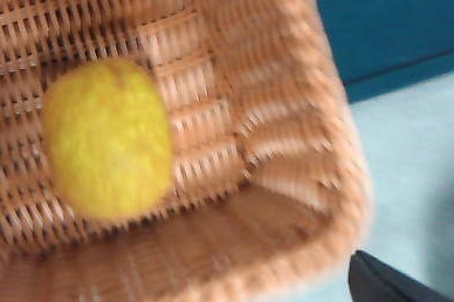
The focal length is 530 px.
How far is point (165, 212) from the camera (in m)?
0.275
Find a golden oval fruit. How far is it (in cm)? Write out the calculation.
Location: (109, 139)
Edges: (89, 62), (128, 220)
Span in the image = sqrt((128 - 89)^2 + (220 - 62)^2) = 163 px
Physical span: about 7.0 cm
Depth = focal length * physical span / span in the image = 530 * 7.0 / 163 = 22.8 cm
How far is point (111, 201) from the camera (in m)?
0.224
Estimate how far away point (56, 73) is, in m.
0.270
